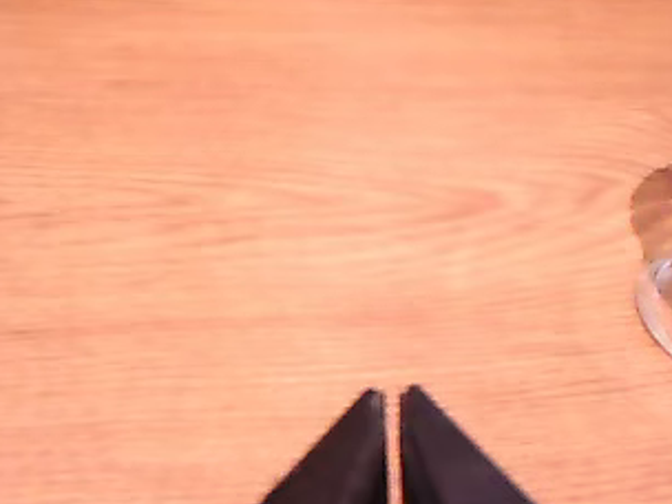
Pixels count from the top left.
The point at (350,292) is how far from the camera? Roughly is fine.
Close to 0.27 meters.
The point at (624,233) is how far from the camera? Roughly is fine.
Close to 0.30 meters.
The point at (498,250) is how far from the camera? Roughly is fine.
Close to 0.29 meters.
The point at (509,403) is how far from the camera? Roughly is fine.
Close to 0.25 meters.
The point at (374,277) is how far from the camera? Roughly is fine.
Close to 0.28 meters.
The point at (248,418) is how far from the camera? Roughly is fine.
Close to 0.24 meters.
